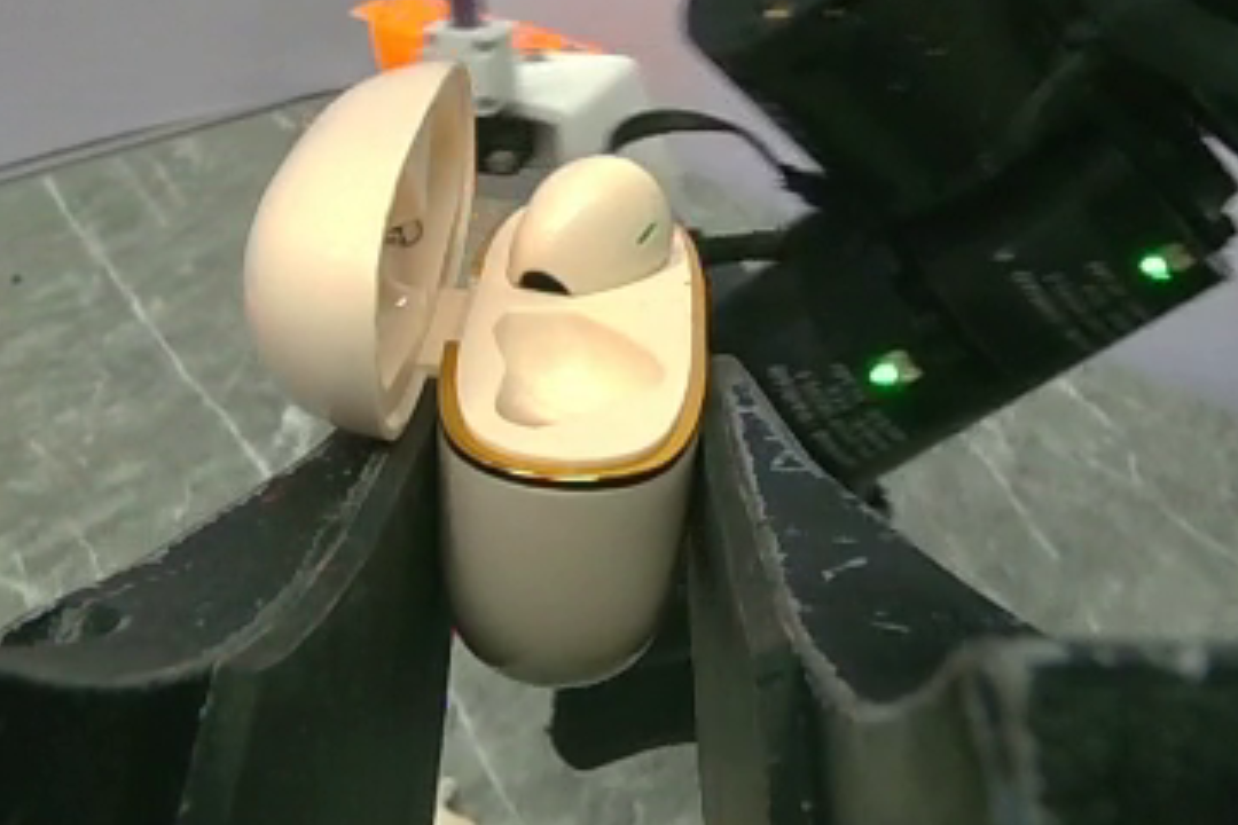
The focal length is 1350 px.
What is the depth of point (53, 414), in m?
0.581
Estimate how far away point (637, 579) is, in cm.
11.2
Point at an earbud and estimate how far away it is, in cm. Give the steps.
Location: (593, 232)
Opposite edges: (517, 225), (672, 225)
Size in the image = 672 − 517 = 155 px
Real size ≈ 1.5 cm
Distance = focal length × real size / size in the image = 1350 × 1.5 / 155 = 13.1 cm
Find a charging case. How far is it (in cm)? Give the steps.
Location: (569, 393)
Opposite edges: (334, 101), (673, 573)
Size in the image = √((673 − 334)² + (573 − 101)²) = 581 px
Real size ≈ 5.0 cm
Distance = focal length × real size / size in the image = 1350 × 5.0 / 581 = 11.6 cm
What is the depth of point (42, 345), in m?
0.624
